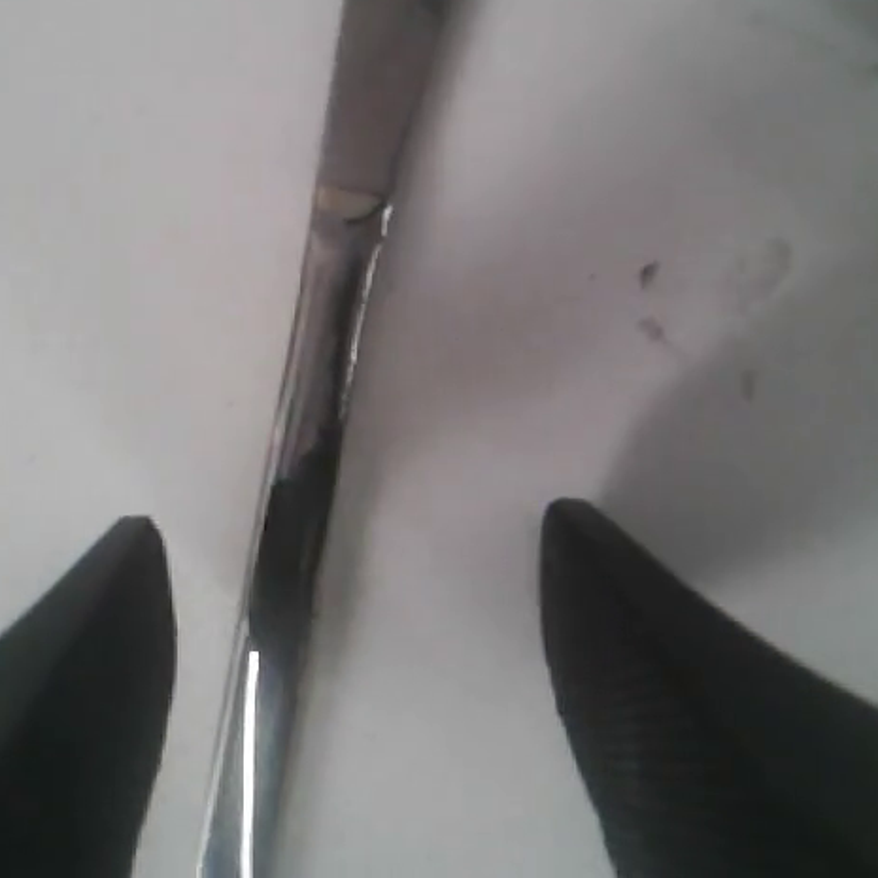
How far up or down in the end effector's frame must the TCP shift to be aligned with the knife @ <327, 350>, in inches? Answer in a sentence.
The up/down offset of the knife @ <327, 350> from the tool axis, in gripper coordinates, is 1.0 in up.
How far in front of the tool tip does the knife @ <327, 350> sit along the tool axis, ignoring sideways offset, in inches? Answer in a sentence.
The forward offset of the knife @ <327, 350> from the gripper's fingertips along the tool axis is 1.4 in.
